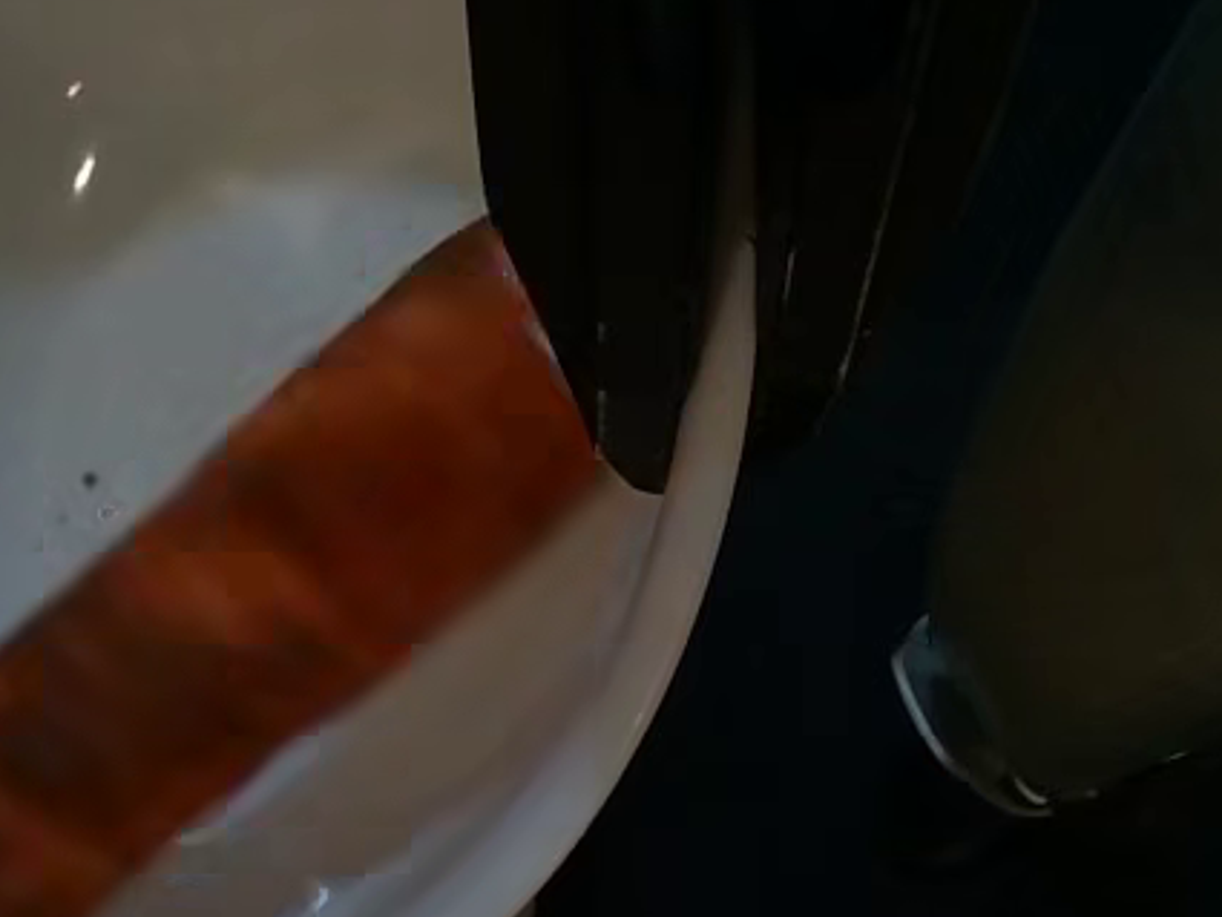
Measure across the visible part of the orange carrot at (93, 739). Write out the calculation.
Actual size ≈ 2.9 cm
Endpoints: (7, 642), (174, 832)
Apparent size = √((174 - 7)² + (832 - 642)²) = 253 px
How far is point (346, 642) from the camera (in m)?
0.120
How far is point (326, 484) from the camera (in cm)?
11.3
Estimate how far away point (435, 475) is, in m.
0.112
